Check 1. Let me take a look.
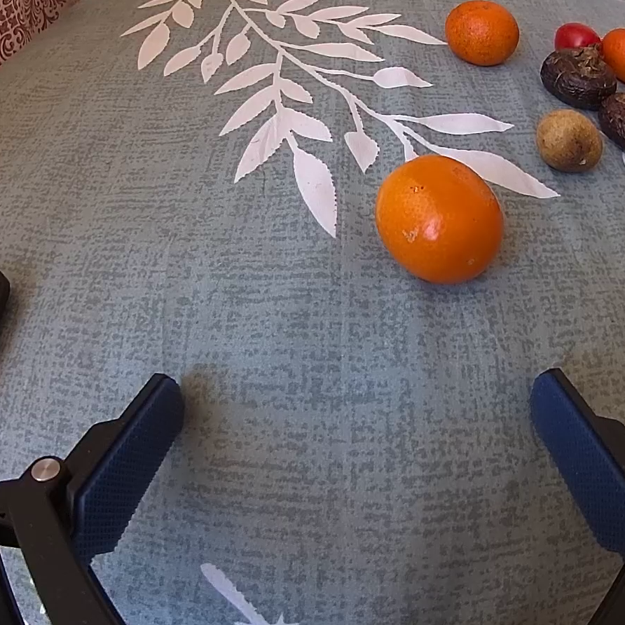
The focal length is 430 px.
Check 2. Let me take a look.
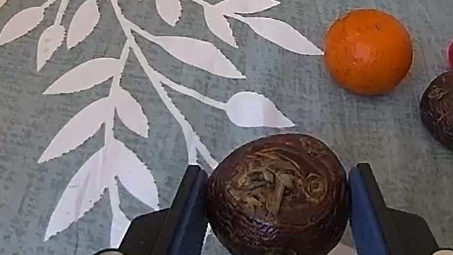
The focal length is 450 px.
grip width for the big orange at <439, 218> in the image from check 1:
3.9 centimeters
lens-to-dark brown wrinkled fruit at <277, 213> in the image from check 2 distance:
10.5 centimeters
